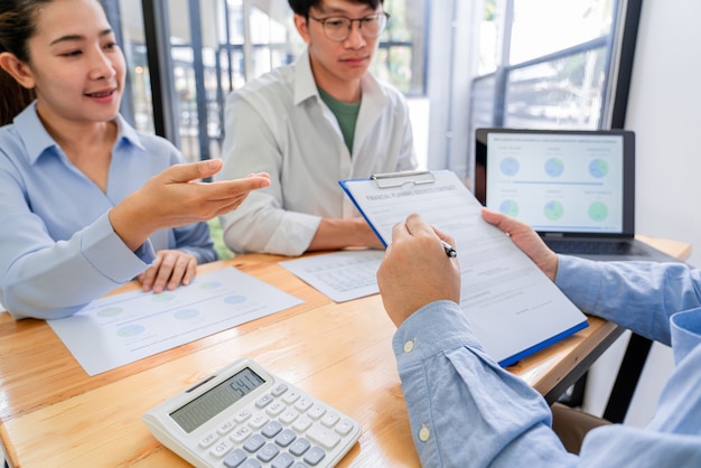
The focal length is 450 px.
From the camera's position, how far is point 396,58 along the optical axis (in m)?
2.29

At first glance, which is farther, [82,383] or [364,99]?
[364,99]

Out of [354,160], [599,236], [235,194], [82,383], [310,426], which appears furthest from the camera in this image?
[354,160]

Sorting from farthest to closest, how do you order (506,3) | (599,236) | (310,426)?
(506,3)
(599,236)
(310,426)

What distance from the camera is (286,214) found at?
3.60 feet

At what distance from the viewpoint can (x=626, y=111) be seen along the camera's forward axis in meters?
1.54

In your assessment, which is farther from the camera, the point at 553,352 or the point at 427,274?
the point at 553,352

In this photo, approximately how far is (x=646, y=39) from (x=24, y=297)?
5.80 ft

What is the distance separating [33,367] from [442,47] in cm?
245

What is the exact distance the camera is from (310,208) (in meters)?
1.31

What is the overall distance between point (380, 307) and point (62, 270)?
516 mm

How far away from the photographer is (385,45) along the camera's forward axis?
7.26 feet

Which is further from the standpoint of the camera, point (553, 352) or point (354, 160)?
point (354, 160)

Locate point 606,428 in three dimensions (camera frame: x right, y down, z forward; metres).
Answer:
(0.19, 0.15, 0.34)

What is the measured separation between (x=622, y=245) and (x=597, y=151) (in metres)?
0.24

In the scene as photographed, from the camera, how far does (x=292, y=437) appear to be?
0.44 meters

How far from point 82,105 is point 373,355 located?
840mm

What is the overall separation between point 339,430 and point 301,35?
114 centimetres

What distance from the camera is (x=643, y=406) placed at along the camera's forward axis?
1394 mm

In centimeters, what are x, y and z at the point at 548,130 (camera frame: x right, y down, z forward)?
(49, -26, 111)

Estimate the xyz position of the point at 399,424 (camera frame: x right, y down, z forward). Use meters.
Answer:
(0.05, 0.21, 0.50)

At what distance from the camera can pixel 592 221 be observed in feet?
3.60

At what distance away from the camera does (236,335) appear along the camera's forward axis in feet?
2.23
